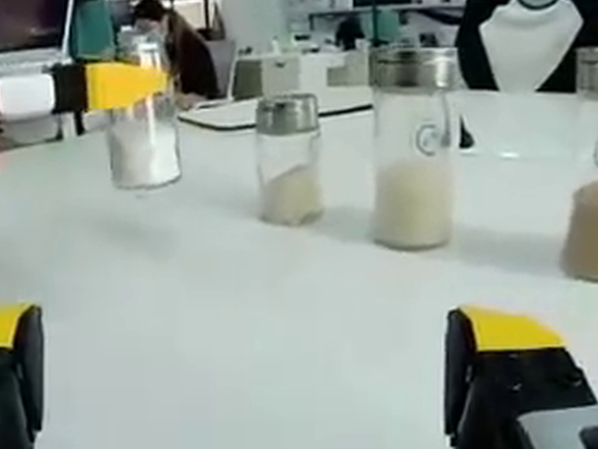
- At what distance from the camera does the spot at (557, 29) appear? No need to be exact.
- From the viewpoint of this photo, the spot at (557, 29) is 0.94 m away.
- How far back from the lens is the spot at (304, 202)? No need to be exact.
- In camera coordinates, the spot at (304, 202) has a depth of 0.33 m.
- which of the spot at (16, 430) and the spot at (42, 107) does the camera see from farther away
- Between the spot at (42, 107) and the spot at (16, 430), the one that lies farther from the camera is the spot at (42, 107).
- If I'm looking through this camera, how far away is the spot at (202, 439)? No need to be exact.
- The spot at (202, 439) has a depth from the camera of 0.15 m.
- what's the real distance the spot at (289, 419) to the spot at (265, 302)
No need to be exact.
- Straight-line distance, the spot at (289, 419) to the spot at (265, 302): 0.09 m.
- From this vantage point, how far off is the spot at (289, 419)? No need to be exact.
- The distance from the camera to the spot at (289, 419) comes out to 0.16 m.
